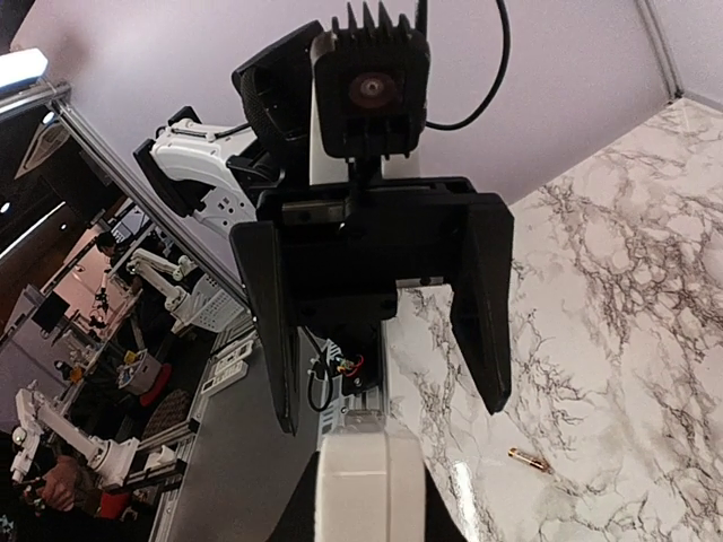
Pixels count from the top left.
How far away from the viewer does point x=353, y=246 sit? Tell me briefly.
=> Approximately 17.1 cm.
Say whether point x=114, y=49 sits closer to the lens than point x=445, y=445 does. Answer yes or no.
=> no
Point x=653, y=478 or point x=643, y=272: which one is nearer the camera? Tell me briefly.
=> Looks like point x=653, y=478.
how far away is point x=137, y=79 from the camera in this shot
Answer in a sentence.
=> It's roughly 58.9 cm from the lens.
Quick one: depth of point x=315, y=473? Tell me briefly.
=> Maybe 7.8 cm.
Let me check the distance from point x=445, y=445 to point x=114, y=49. Tell me briefly.
=> roughly 83.2 cm
